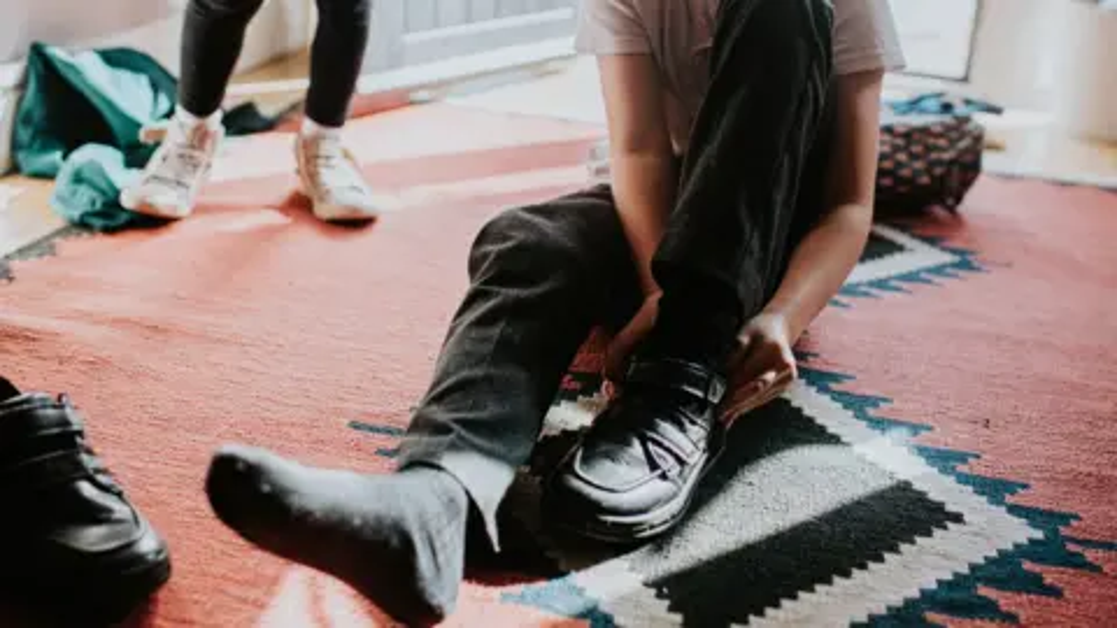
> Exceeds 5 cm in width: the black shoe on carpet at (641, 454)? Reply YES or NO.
YES.
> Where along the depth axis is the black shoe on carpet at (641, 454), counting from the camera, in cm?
148 cm.
